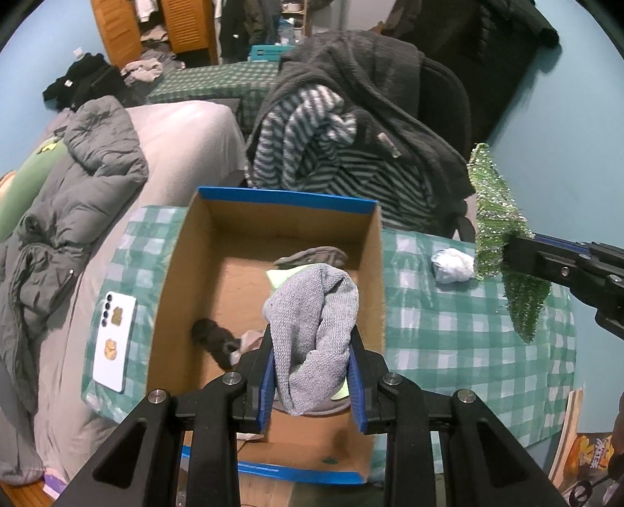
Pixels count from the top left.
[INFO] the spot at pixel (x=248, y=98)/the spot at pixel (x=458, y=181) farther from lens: spot at pixel (x=248, y=98)
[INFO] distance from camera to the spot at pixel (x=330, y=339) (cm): 9.5
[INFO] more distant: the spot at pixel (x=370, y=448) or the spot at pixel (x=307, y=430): spot at pixel (x=307, y=430)
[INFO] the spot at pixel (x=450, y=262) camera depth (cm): 33.5
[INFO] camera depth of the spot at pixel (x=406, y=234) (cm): 39.8
